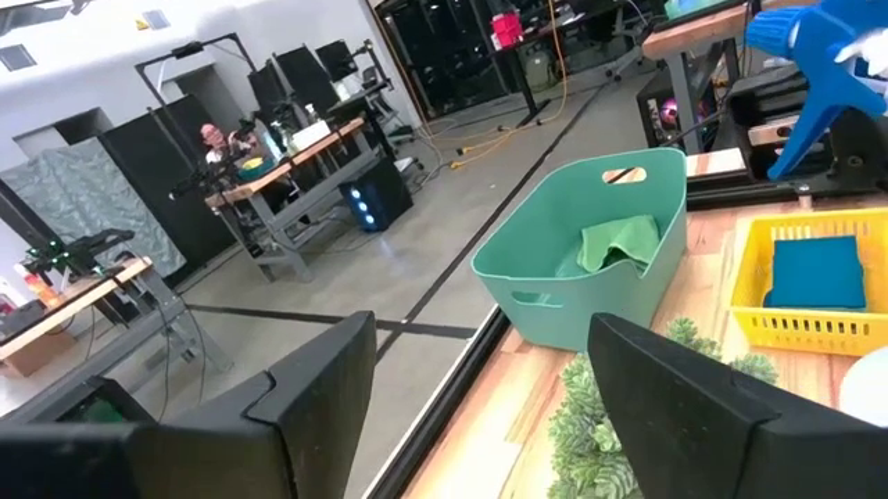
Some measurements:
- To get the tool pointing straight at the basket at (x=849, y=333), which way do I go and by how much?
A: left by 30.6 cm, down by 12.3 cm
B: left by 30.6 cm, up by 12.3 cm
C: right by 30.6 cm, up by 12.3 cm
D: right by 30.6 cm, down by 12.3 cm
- D
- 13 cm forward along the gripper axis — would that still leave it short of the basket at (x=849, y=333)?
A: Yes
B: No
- A
